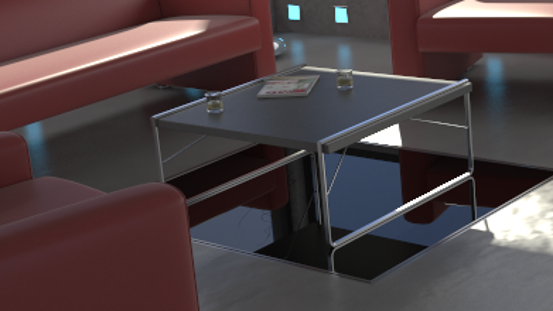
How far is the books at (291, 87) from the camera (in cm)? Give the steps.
Endpoints: (257, 95), (318, 77)
Real span ≈ 29.3 cm
Apparent span = sqrt((318 - 257)^2 + (95 - 77)^2) = 64 px
Focal length ≈ 1250 px
Depth = focal length * real span / apparent span = 1250 * 29.3 / 64 = 572.3 cm
